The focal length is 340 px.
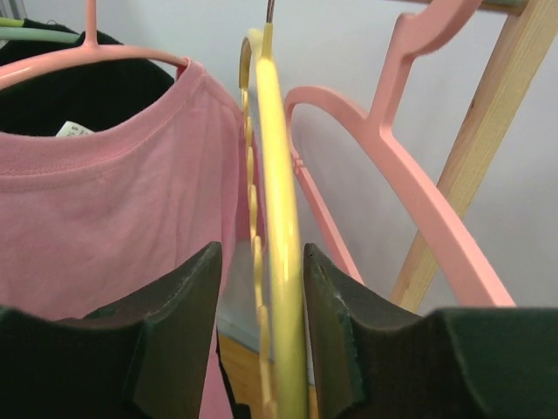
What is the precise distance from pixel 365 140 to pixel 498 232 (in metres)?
0.26

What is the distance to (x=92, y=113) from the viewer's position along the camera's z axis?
229 millimetres

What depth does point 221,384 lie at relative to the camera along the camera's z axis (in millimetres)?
389

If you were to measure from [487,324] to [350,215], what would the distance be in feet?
1.29

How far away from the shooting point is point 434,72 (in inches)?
12.18

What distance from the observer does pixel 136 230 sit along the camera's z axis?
0.759 ft

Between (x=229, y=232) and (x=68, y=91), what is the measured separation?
0.716 feet

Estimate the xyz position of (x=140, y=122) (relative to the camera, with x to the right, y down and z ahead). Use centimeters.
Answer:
(-8.4, -5.3, 21.0)

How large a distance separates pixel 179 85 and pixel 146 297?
0.19 m

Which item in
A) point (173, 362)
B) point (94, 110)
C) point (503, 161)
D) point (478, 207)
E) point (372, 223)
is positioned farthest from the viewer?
point (372, 223)

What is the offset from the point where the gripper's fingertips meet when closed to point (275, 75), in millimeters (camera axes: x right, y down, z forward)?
(6, -86, 21)

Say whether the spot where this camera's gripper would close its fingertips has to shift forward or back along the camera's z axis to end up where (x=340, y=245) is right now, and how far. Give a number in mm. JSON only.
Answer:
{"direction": "forward", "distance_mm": 95}

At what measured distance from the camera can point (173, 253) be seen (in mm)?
287

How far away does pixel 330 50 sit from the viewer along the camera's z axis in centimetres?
34.6

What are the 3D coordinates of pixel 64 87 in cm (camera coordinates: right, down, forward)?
(-13.1, -7.4, 20.8)

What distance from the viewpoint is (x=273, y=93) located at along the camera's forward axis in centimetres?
16.2

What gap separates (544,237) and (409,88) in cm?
19.6

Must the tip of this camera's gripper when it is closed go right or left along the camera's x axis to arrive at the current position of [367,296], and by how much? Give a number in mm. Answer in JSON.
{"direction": "right", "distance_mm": 30}

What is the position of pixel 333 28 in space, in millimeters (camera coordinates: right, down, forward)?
(57, -178, 335)

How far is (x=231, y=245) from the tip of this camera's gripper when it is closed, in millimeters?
265

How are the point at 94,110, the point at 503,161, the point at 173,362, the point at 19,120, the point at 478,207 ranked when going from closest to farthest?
1. the point at 173,362
2. the point at 19,120
3. the point at 94,110
4. the point at 503,161
5. the point at 478,207

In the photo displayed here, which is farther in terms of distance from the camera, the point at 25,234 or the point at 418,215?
the point at 25,234

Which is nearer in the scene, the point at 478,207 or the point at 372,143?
the point at 372,143

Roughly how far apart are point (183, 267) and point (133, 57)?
15.0 cm

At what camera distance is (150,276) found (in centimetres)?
26.6

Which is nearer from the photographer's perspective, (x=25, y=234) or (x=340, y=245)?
(x=25, y=234)

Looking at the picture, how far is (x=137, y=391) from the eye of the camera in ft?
0.20
